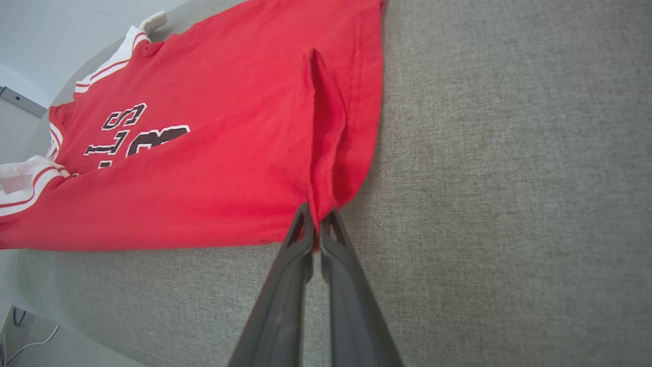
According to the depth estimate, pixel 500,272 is 98 mm from the camera.
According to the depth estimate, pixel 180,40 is 236 mm from the camera.
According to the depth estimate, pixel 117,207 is 177 mm from the camera.
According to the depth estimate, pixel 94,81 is 293 mm from the camera.
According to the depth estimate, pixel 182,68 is 220 mm from the camera.
